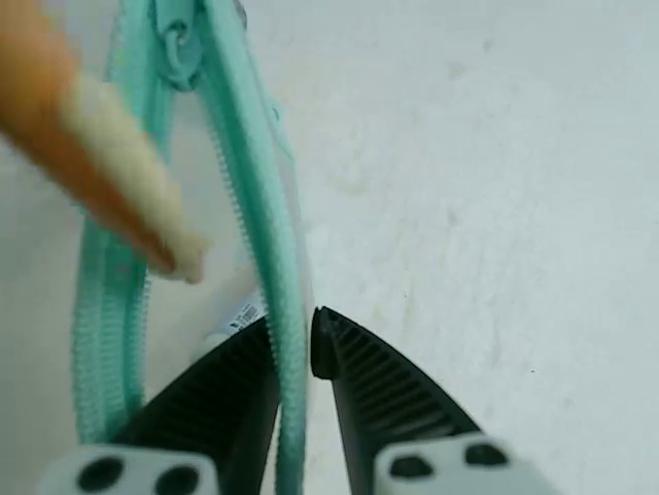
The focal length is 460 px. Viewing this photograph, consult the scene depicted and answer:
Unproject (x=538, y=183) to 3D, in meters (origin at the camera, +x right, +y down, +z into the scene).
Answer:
(0.132, -0.043, 0.309)

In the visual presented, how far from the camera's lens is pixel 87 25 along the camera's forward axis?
0.914ft

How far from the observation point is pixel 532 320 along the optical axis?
11.97 inches

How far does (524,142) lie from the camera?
30.9 cm

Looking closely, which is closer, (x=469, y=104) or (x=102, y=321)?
(x=102, y=321)

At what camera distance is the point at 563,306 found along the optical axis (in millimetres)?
307

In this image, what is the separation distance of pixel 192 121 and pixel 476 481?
0.262 meters

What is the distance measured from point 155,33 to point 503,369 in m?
0.278

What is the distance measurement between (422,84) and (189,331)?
0.213 meters

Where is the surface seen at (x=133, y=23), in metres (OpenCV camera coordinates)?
(-0.042, -0.046, 0.095)

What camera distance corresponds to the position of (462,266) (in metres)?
0.300

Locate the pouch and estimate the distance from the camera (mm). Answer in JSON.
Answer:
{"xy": [263, 206], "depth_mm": 106}

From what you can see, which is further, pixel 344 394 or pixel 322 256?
pixel 322 256

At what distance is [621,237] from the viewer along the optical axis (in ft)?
1.031

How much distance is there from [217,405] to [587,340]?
28.7 cm

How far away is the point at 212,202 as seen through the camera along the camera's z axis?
282 mm

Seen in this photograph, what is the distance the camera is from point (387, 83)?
0.984 ft
